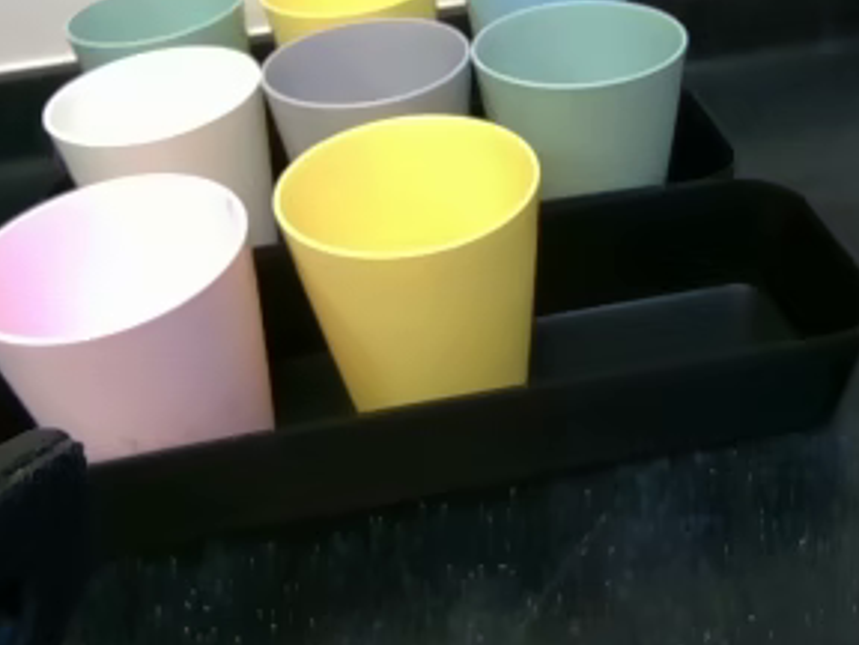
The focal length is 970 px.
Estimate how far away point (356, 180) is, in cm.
30.7
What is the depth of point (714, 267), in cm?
35.9
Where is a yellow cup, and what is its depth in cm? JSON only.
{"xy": [416, 255], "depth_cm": 24.6}
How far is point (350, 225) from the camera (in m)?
0.305
